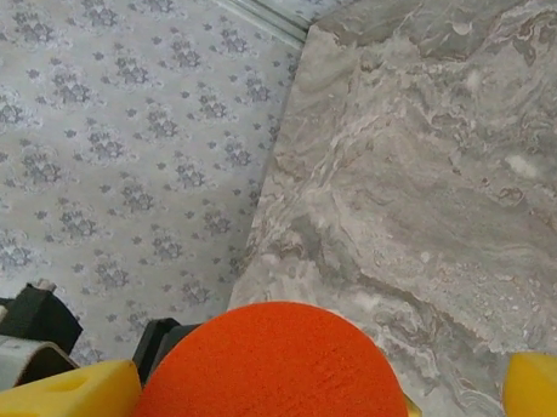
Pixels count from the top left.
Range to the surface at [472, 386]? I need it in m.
0.344 meters.

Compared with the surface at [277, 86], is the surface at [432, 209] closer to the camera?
Yep.

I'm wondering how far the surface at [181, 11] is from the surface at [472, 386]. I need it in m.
0.653 meters.

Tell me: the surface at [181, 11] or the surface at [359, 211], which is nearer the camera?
The surface at [359, 211].

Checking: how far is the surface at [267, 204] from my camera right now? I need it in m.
0.712 meters.

